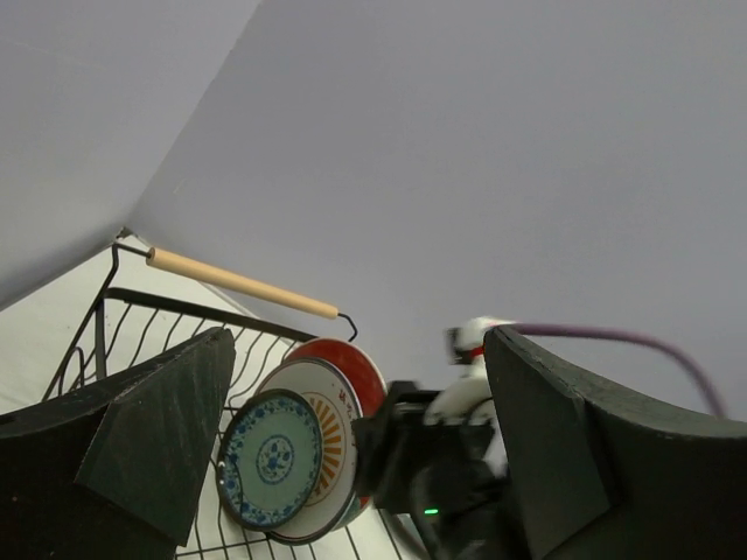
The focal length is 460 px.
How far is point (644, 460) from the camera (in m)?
0.064
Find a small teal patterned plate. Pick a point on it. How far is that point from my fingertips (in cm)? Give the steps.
Where the fingertips would meet: at (358, 336), depth ≈ 14.9 cm
Small teal patterned plate: at (269, 469), depth ≈ 49.8 cm
Ahead = object depth - fingertip depth = 49.8 - 14.9 = 34.9 cm
Right of the fingertips ≈ -11.2 cm
Down from the fingertips ≈ 18.5 cm
Distance = √(ahead² + right² + down²) = √(34.9² + (-11.2)² + 18.5²) = 41.1 cm
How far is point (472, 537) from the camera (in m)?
0.248
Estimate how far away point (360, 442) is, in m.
0.371
